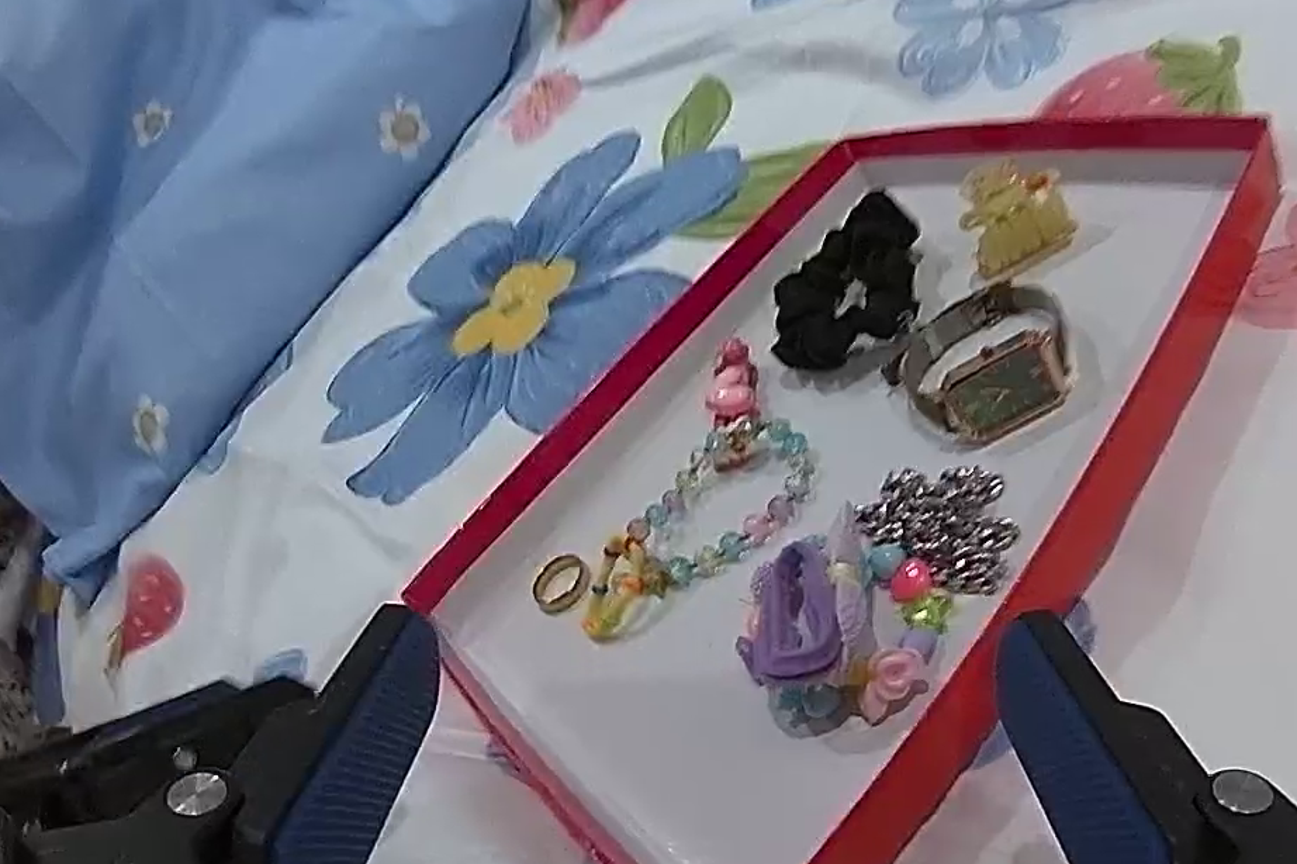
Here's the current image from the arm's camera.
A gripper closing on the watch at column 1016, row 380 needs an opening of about 5.2 cm.
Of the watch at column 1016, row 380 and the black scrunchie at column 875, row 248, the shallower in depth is the watch.
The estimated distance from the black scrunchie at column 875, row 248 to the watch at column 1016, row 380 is 10.1 cm.
